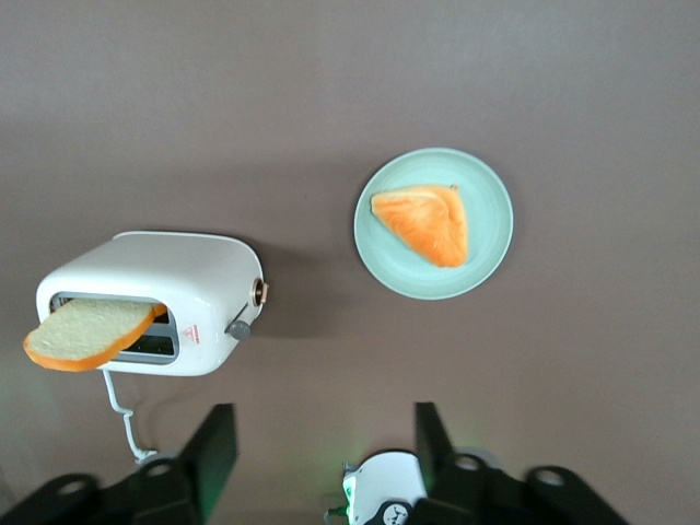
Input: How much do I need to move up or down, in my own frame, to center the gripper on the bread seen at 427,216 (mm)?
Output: 64 mm up
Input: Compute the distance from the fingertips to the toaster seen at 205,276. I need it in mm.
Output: Approx. 365 mm
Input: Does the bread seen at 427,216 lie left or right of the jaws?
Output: Right
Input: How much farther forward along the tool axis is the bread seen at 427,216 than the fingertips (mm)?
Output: Approx. 375 mm
